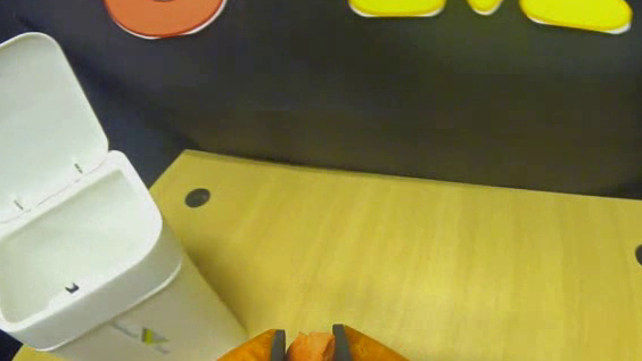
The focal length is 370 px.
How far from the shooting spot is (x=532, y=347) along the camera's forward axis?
386 mm

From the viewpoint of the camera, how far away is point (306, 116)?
617mm

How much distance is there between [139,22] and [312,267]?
0.57 m

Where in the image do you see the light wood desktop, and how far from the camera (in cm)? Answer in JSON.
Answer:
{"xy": [491, 293], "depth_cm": 46.9}

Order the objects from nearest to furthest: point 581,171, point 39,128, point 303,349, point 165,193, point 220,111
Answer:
point 303,349 < point 39,128 < point 581,171 < point 220,111 < point 165,193

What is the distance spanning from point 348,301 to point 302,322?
2.99 inches

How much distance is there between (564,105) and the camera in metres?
0.44

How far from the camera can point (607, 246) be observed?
0.47 metres

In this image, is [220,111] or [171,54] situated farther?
[220,111]

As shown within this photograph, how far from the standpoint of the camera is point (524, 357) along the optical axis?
0.38 m

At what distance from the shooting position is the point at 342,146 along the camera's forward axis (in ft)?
2.14

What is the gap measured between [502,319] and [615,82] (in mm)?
411

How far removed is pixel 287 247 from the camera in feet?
1.96

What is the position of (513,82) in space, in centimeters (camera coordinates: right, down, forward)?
(27.2, -15.2, 44.4)

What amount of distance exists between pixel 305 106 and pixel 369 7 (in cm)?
22.4

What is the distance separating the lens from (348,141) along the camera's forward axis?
25.11 inches

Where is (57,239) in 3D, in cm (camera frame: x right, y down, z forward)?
(-33.8, 9.1, 37.7)

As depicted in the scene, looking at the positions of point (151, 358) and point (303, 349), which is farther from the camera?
point (151, 358)
